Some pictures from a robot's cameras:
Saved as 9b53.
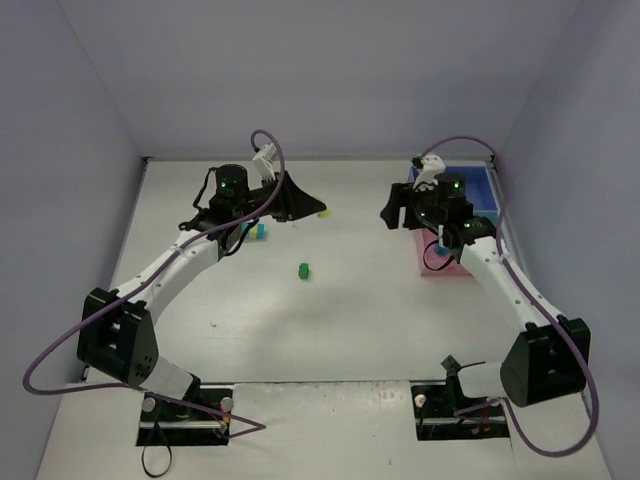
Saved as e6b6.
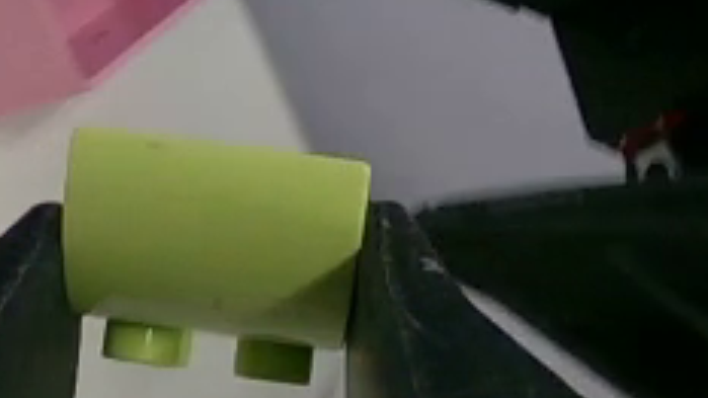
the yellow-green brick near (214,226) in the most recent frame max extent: 30mm
